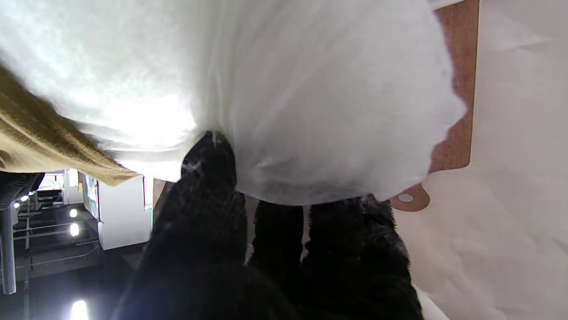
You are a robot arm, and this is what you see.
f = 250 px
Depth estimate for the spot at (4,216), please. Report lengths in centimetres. 90.3 cm
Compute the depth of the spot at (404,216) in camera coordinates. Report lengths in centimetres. 40.5 cm
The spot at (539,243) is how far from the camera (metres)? 0.300 m
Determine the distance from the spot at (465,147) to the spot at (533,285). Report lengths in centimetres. 18.4 cm
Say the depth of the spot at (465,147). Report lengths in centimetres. 35.6 cm
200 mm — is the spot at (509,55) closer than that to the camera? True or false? false
